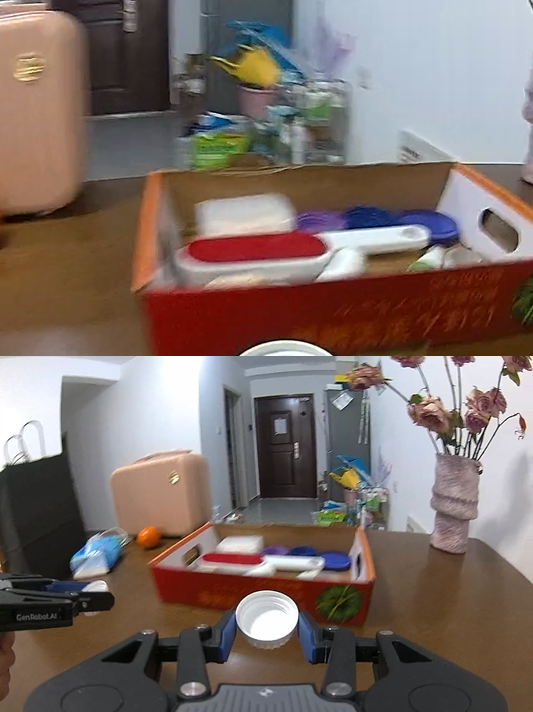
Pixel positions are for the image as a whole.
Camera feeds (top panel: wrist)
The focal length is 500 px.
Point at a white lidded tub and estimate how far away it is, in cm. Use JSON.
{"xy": [247, 213], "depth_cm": 45.8}
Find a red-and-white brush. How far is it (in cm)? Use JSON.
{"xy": [257, 255], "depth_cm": 40.9}
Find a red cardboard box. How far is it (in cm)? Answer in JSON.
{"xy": [357, 318], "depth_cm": 31.2}
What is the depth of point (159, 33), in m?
4.28
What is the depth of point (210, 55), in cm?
288.8
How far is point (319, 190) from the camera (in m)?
0.51
